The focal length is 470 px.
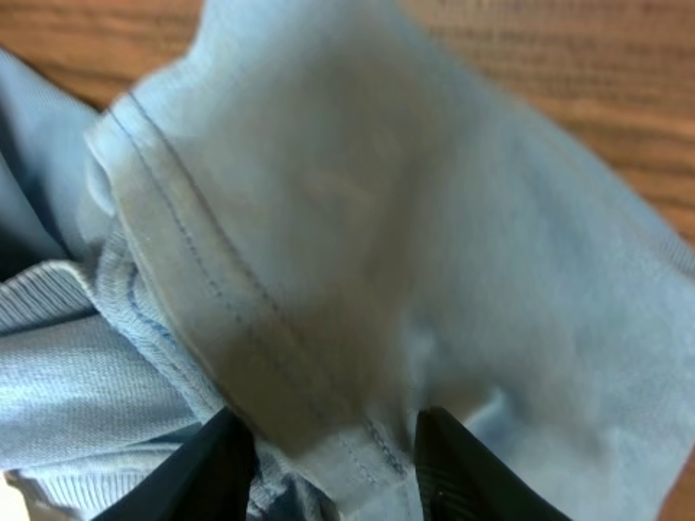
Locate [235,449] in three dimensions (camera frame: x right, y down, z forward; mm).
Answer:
(-20, 34, 85)

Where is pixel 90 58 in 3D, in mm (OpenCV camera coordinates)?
(-76, -60, 136)

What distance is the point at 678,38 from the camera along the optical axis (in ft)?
0.419

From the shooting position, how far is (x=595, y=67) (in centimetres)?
13.1

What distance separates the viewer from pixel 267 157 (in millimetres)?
129

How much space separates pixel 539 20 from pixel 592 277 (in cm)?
7.6

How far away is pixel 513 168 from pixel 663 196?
47mm

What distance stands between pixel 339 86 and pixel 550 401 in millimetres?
116

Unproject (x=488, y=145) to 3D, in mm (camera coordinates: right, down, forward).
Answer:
(41, -33, 138)

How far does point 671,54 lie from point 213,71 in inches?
4.96

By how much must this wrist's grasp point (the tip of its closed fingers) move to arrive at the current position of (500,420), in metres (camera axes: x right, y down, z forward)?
(0.050, 0.015, 0.051)

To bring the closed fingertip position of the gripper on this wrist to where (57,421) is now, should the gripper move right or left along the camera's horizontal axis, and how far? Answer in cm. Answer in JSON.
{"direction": "left", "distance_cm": 7.5}

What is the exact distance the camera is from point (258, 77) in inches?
5.13

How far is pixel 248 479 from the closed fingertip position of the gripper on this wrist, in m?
0.021

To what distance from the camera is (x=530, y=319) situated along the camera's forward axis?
0.144m

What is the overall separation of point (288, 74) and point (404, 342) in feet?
0.270

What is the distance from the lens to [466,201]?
13.9 cm

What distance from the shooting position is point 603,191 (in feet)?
0.463

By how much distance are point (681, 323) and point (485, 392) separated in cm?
6.8

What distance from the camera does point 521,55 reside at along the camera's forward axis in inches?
5.15

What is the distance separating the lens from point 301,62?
0.131 metres

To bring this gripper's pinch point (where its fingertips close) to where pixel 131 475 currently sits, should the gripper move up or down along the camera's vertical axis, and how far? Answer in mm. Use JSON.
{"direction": "down", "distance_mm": 28}
